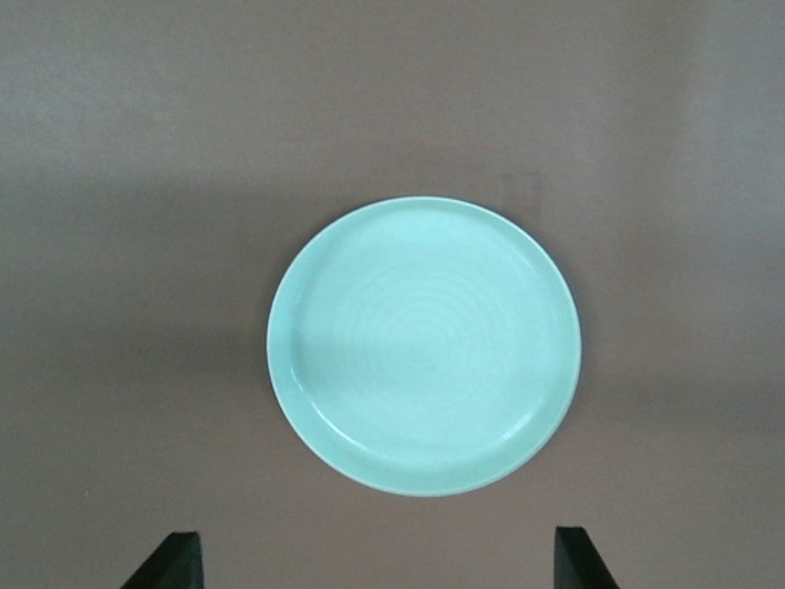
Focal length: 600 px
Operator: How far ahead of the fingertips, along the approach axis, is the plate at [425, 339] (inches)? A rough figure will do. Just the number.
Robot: 8
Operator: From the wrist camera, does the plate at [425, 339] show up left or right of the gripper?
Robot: right
